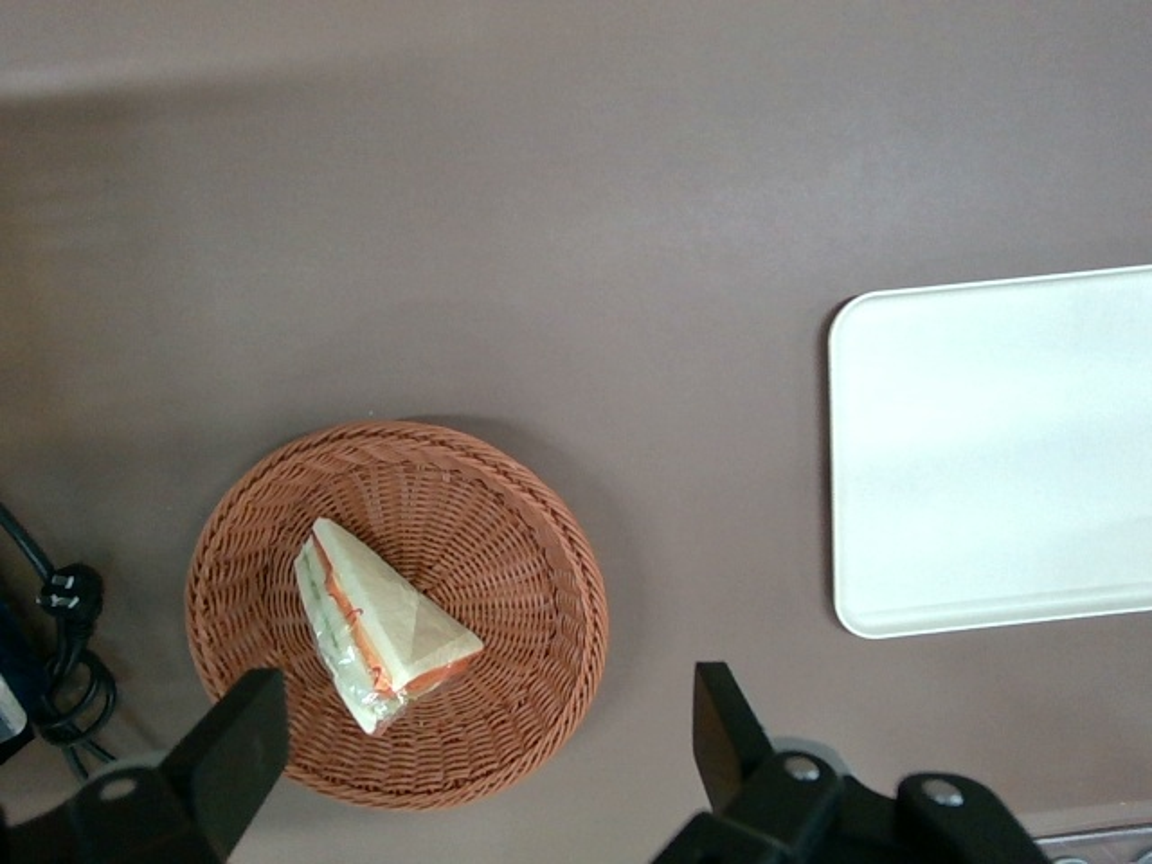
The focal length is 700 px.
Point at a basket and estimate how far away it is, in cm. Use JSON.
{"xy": [522, 540], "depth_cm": 51.4}
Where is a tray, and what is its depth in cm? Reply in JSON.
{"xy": [990, 450], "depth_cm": 52.1}
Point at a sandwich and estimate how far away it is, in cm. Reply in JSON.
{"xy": [375, 621], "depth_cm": 43.7}
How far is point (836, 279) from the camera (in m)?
0.496
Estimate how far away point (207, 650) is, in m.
0.488
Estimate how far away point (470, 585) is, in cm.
52.3
